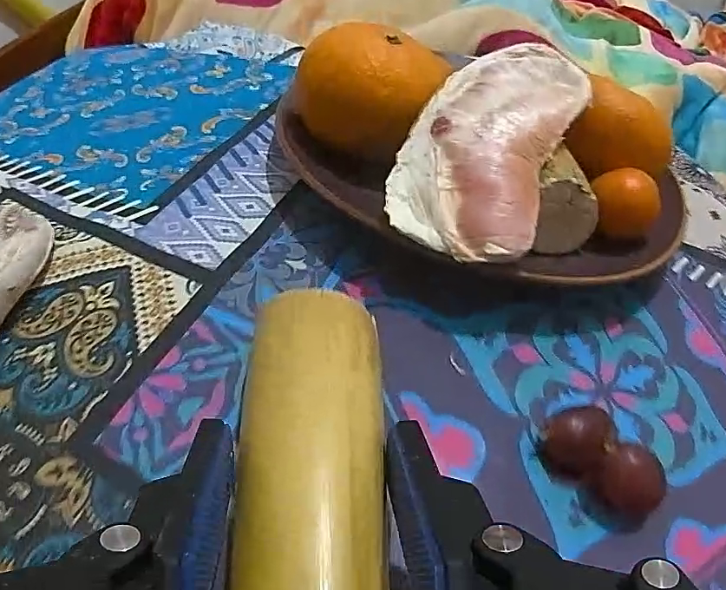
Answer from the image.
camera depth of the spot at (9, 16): 1002 millimetres.
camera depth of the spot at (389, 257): 200 millimetres.
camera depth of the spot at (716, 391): 172 millimetres.
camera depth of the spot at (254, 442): 112 millimetres.
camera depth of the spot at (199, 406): 149 millimetres.
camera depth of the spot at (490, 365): 170 millimetres.
